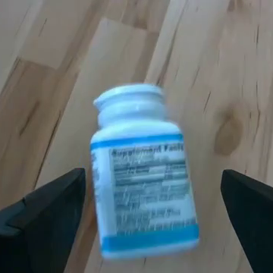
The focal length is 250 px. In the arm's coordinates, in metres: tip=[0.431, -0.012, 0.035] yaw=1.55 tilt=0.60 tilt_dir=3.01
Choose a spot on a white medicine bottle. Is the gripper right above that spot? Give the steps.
White medicine bottle: at (142, 178)
Spot straight below the gripper: (157, 182)
Error right in the picture ≈ -0.007 m
Error up in the picture ≈ 0.002 m
Picture right, in the arm's axes = (cos(yaw), sin(yaw)) = (cos(1.55), sin(1.55)) = (0.021, 1.000)
Picture up, in the arm's axes = (-sin(yaw), cos(yaw)) = (-1.000, 0.021)
Move = error right * picture right + error up * picture up = -0.007 * (0.021, 1.000) + 0.002 * (-1.000, 0.021) = (-0.002, -0.007) m
New position = tip + move = (0.431, -0.012) + (-0.002, -0.007) = (0.429, -0.019) m
Distance to move = sqrt((-0.002)^2 + (-0.007)^2) = 0.007 m
Lined up (within 0.02 m)? 0.007 < 0.02, so yes
